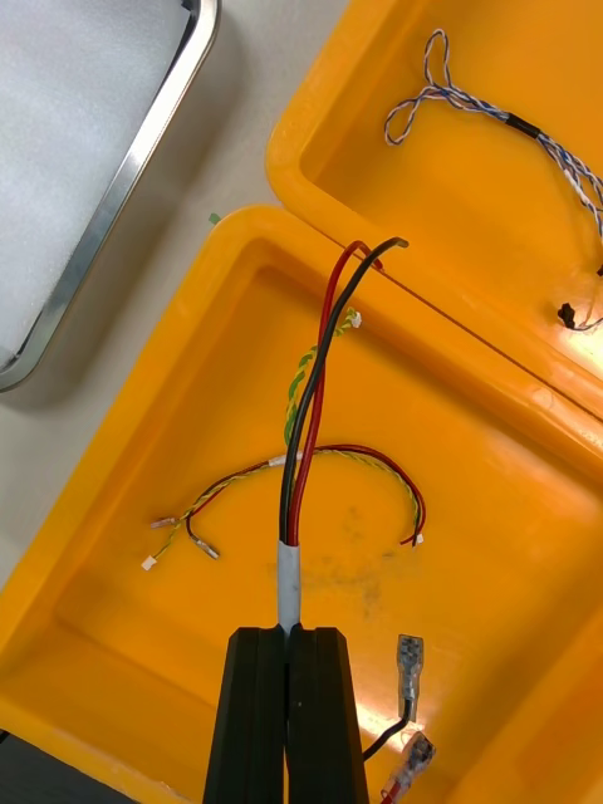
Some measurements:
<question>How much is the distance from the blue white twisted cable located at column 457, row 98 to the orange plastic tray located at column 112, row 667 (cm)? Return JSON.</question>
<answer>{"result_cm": 39.7}</answer>
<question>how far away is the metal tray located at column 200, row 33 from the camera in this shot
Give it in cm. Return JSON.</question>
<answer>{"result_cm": 23.7}</answer>
